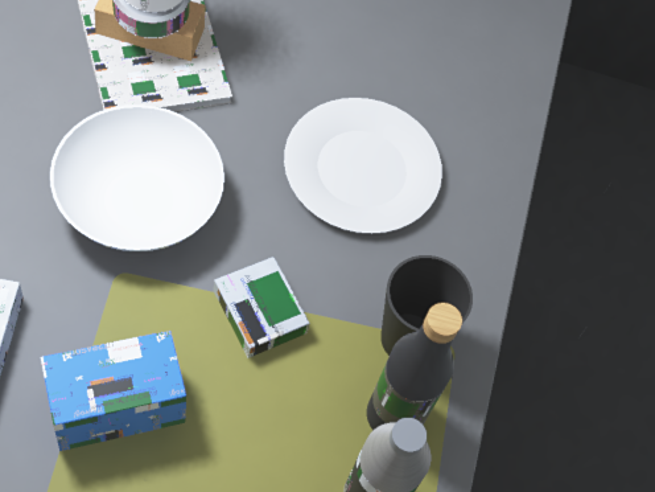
What is the direct line distance between the bowl at pixel x=136, y=177 and point x=115, y=57 in feet? Number only.
Answer: 0.5
Work out how far the bowl at pixel x=136, y=177 is from the camera's viewpoint. [feet] Number only.
Answer: 4.1
How much greater is the camera distance to point x=560, y=344 than to point x=123, y=351 in feet? Number only.
Answer: 3.5
